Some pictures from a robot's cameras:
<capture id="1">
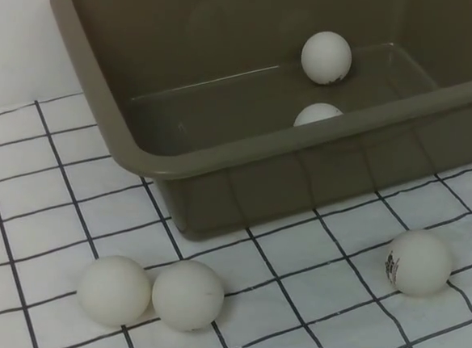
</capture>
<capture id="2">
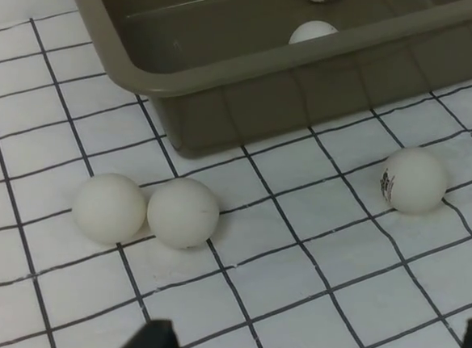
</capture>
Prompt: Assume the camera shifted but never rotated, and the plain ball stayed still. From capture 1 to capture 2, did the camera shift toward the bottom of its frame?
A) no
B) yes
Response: B)

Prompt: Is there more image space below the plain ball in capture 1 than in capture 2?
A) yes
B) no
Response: B)

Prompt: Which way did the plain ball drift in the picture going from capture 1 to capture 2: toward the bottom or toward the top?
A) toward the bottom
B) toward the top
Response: B)

